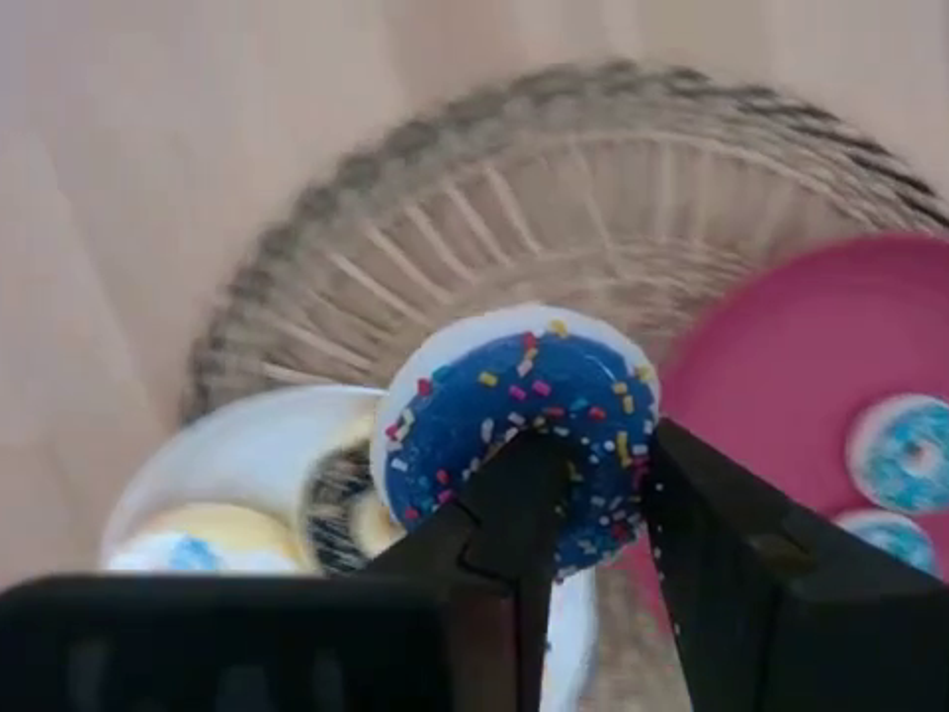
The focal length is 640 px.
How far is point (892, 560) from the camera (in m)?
0.062
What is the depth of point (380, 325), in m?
0.256
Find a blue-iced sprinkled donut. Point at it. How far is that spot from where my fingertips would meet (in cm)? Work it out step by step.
Where the fingertips would meet: pixel (590, 463), depth ≈ 10.9 cm
Blue-iced sprinkled donut: pixel (916, 451), depth ≈ 25.6 cm
Forward = object depth - fingertip depth = 25.6 - 10.9 = 14.7 cm
Right of the fingertips ≈ 14.6 cm
Down from the fingertips ≈ 2.1 cm
Distance = sqrt(forward^2 + right^2 + down^2) = sqrt(14.7^2 + 14.6^2 + 2.1^2) = 20.8 cm
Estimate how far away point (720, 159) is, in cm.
25.2
